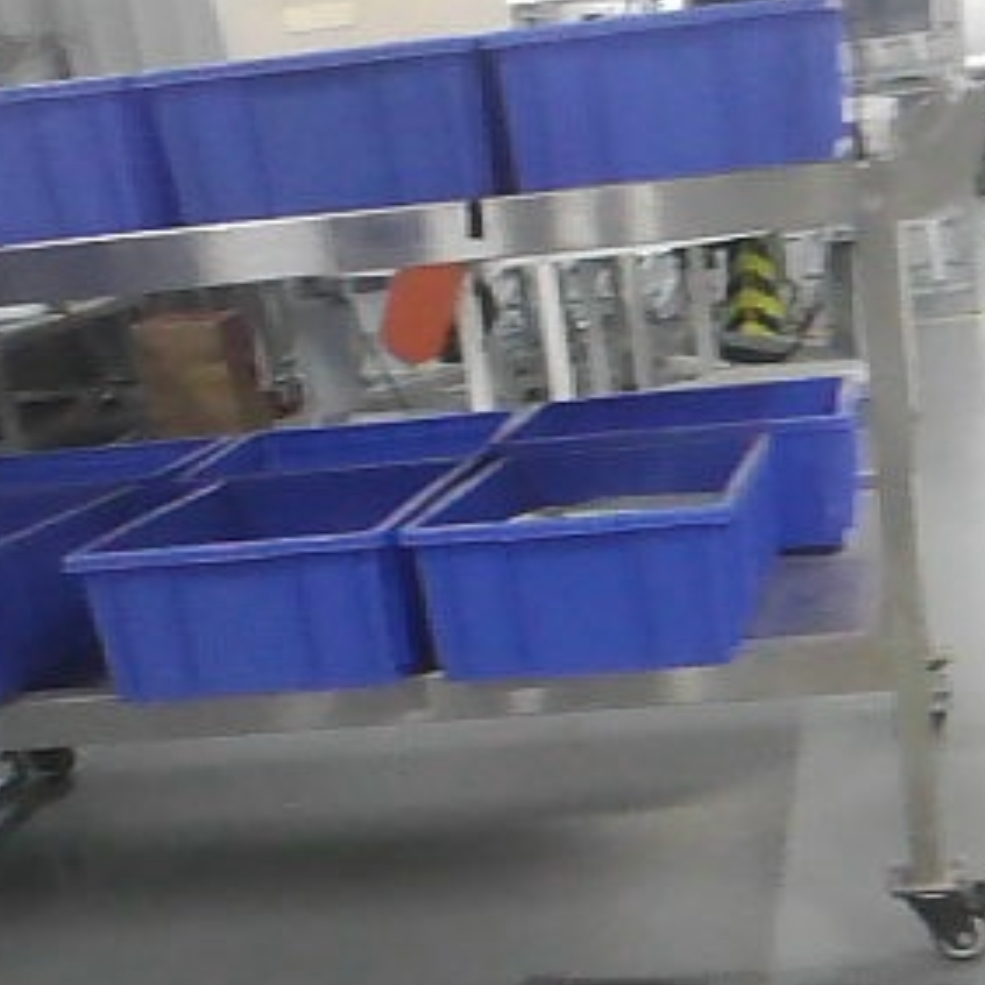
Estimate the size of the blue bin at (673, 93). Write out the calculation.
Actual span ~ 34.7 cm
Endpoints: (501, 113), (844, 75)
Span in the image = sqrt((844 - 501)**2 + (113 - 75)**2) = 345 px
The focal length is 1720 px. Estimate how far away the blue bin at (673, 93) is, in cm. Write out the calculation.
Distance from the camera = focal length * actual span / span in the image = 1720 * 34.7 / 345 = 173.0 cm
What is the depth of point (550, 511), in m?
2.246
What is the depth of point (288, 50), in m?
1.739
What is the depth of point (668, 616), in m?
1.787
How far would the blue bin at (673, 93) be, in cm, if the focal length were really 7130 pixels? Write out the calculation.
Distance from the camera = focal length * actual span / span in the image = 7130 * 34.7 / 345 = 717.1 cm
